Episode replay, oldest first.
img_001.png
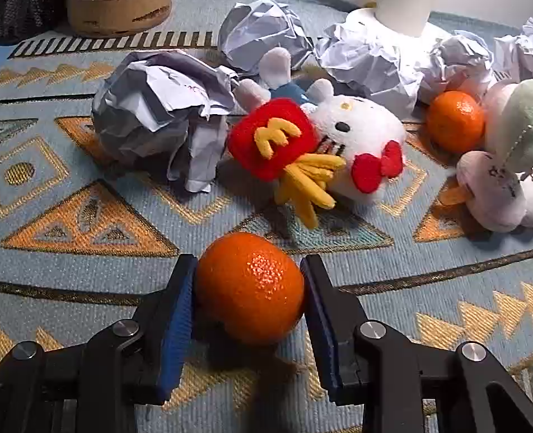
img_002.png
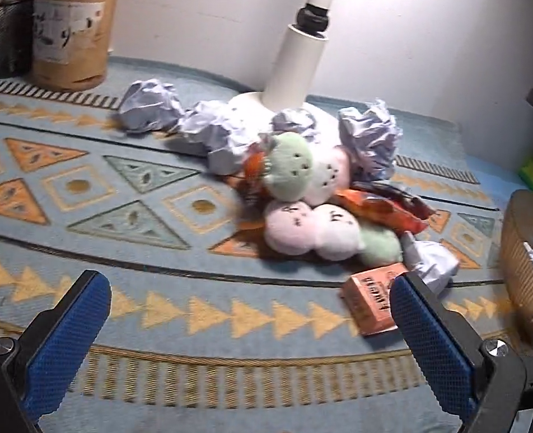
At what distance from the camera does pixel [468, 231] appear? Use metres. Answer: about 0.367 m
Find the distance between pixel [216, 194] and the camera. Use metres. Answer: about 0.281 m
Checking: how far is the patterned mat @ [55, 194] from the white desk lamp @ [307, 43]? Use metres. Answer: about 0.283 m
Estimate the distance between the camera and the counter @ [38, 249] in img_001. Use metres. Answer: about 0.130 m
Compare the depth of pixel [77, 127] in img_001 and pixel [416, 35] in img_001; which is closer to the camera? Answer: pixel [77, 127] in img_001
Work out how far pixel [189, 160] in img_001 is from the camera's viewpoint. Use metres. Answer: about 0.144 m
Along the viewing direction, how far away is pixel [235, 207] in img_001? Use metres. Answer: about 0.160 m
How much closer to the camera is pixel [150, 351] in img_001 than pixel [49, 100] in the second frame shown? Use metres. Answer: 0.224 m
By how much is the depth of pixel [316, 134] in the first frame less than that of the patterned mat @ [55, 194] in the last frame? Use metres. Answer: 0.073 m
